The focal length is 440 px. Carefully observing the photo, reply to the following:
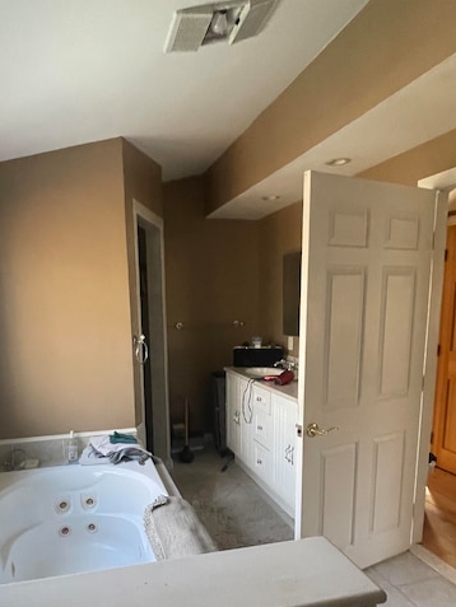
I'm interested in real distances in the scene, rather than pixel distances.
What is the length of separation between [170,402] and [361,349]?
99.5 inches

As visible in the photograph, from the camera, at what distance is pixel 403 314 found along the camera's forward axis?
2300 millimetres

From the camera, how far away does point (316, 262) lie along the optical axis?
1.97 meters

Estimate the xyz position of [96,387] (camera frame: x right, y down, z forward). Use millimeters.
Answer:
(-849, 547, 2646)

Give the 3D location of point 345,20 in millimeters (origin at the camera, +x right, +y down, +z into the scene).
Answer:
(448, -1102, 2093)

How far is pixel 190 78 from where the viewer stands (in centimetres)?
221

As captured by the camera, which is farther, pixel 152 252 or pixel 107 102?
pixel 152 252

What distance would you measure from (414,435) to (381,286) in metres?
0.86

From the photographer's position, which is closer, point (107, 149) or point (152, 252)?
point (107, 149)

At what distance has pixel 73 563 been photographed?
208 cm

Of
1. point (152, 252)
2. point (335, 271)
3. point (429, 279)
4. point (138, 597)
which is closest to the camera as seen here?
point (138, 597)

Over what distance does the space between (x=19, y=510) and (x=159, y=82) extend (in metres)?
2.22

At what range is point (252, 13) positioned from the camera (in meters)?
1.79

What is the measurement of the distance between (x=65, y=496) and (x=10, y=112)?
6.34ft

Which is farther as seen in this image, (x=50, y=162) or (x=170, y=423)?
(x=170, y=423)

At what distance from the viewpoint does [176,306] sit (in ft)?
14.1

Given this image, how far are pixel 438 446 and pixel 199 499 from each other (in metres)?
2.04

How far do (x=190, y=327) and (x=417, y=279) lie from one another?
2.41 m

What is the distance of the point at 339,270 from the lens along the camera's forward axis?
6.73ft

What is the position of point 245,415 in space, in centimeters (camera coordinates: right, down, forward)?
(13, 95, 355)

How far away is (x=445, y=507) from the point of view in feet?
9.70

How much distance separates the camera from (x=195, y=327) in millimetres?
4360

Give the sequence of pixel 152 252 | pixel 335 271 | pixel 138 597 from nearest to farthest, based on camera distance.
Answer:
pixel 138 597 < pixel 335 271 < pixel 152 252
